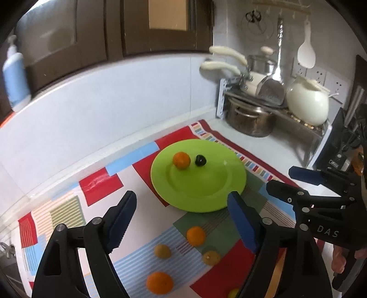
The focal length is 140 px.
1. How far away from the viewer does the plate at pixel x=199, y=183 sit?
307 mm
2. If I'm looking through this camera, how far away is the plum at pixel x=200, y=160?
335 mm
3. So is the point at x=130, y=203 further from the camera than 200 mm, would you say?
no
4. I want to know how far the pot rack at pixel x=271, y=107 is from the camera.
352 mm
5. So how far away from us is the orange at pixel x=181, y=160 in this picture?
322 mm
